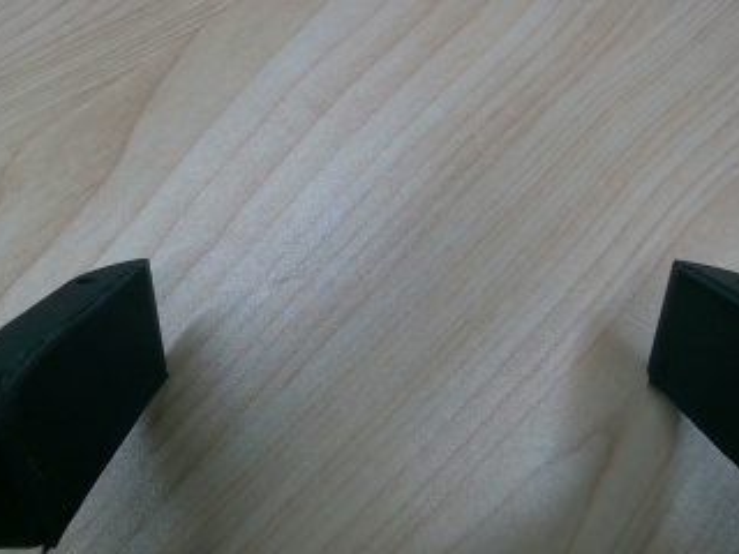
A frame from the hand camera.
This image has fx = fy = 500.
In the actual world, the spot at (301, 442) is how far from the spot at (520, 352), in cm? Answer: 4.4 cm
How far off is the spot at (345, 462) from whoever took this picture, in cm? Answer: 8.8 cm
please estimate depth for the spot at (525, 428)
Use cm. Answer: 9.1 cm
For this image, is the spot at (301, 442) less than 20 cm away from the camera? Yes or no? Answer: yes
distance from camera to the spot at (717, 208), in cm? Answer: 11.0 cm
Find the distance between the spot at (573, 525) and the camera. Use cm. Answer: 8.5 cm
